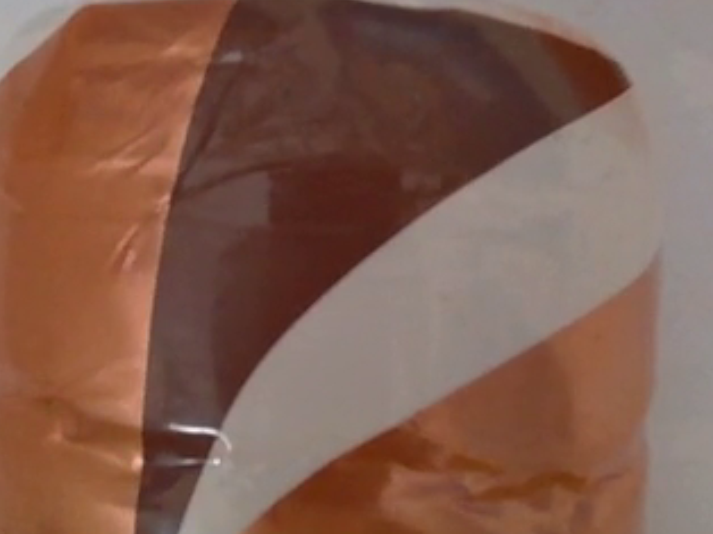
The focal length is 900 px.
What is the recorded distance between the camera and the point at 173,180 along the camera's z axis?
2.48 inches

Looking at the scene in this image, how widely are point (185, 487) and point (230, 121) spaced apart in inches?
1.03

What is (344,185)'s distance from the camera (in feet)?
0.211

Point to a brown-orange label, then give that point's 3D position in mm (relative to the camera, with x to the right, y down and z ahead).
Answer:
(296, 339), at (-4, 5, 62)

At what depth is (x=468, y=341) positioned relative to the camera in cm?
6.5

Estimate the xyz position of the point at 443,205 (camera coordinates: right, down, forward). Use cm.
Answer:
(0.6, -0.4, 6.6)

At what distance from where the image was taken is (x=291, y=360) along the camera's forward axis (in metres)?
0.062

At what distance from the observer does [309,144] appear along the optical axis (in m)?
0.064

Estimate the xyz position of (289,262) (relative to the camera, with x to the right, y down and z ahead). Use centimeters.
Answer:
(-0.5, 0.0, 6.3)

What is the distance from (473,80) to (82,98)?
0.096 ft

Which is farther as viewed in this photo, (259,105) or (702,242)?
(702,242)

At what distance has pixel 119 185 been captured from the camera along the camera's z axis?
0.063 meters

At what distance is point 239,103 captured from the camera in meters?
0.065

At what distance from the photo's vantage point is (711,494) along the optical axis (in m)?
0.119

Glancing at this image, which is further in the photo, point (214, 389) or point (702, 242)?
point (702, 242)

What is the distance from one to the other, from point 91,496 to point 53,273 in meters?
0.016

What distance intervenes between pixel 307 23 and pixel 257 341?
0.025 metres
